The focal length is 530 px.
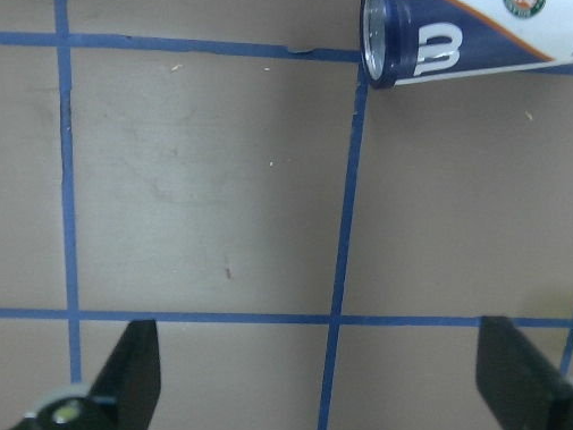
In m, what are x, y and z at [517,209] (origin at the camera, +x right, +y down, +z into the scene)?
(0.209, -0.005, 0.483)

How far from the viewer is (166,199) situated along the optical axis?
1.485 feet

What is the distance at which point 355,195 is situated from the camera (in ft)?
1.529

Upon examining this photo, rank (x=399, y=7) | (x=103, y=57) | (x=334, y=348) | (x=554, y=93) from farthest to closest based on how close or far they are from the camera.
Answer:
1. (x=334, y=348)
2. (x=554, y=93)
3. (x=103, y=57)
4. (x=399, y=7)

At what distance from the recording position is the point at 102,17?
1.319 ft

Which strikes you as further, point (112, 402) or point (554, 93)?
point (554, 93)

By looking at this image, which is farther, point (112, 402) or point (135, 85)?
point (135, 85)

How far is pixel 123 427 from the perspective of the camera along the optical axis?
0.369 ft

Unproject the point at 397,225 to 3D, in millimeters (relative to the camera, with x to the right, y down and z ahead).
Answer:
(100, 9, 478)

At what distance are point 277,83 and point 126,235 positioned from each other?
18.4 cm

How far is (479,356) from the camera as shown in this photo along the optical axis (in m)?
0.145

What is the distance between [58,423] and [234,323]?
406mm

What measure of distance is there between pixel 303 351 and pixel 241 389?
0.073 m

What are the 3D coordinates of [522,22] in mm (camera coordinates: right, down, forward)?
(161, -132, 360)

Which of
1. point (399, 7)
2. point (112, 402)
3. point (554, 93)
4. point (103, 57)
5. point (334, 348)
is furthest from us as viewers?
point (334, 348)

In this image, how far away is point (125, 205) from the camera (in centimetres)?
45.1

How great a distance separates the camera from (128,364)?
119 mm

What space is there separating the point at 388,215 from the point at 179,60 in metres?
0.222

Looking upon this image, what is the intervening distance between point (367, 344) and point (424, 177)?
17.1cm

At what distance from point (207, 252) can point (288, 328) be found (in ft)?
0.354

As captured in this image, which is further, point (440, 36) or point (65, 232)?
point (65, 232)

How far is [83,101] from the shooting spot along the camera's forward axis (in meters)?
0.421

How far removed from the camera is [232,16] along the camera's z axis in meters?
0.410
